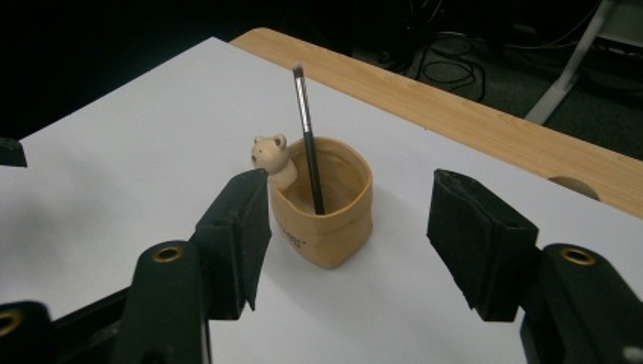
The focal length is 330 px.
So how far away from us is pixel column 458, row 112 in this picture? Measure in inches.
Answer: 15.8 in
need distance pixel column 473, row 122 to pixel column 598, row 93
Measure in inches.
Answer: 57.2 in
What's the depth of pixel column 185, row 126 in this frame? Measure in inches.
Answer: 16.0 in
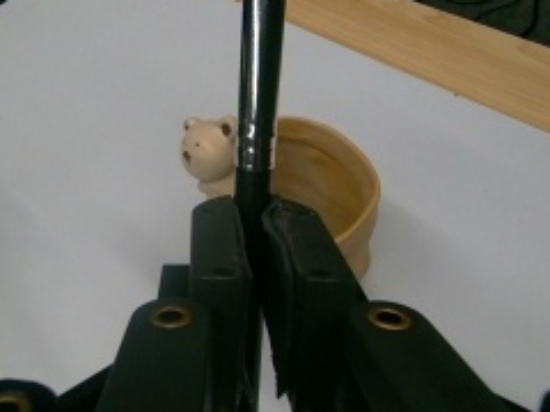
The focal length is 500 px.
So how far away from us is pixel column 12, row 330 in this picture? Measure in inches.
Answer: 10.4 in
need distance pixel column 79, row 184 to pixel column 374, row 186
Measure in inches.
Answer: 8.2 in
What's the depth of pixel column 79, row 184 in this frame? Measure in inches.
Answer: 12.8 in
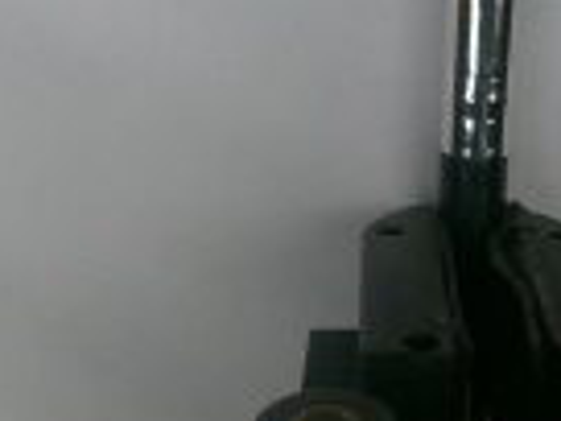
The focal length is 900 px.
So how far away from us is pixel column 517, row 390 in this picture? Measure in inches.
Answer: 3.0 in
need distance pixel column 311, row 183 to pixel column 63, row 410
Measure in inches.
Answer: 1.7 in
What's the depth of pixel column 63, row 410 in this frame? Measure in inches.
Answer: 4.6 in
